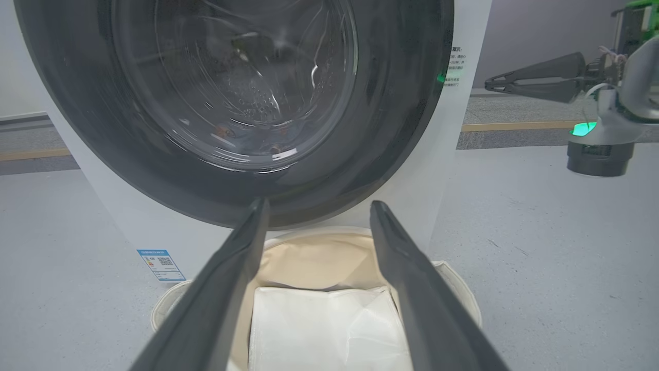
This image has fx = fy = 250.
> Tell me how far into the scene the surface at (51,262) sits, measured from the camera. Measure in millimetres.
Roughly 683 millimetres.
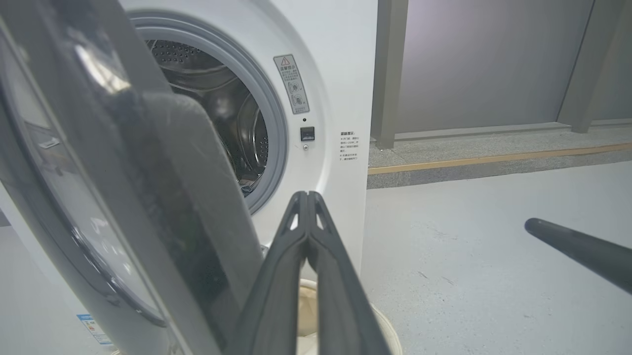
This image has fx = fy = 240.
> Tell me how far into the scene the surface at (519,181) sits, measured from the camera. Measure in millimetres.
Roughly 1223 millimetres.
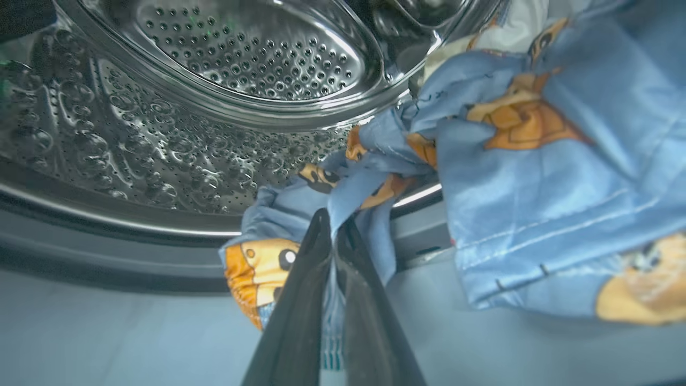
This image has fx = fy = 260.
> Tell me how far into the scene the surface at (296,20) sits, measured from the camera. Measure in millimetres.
Roughly 325 millimetres.
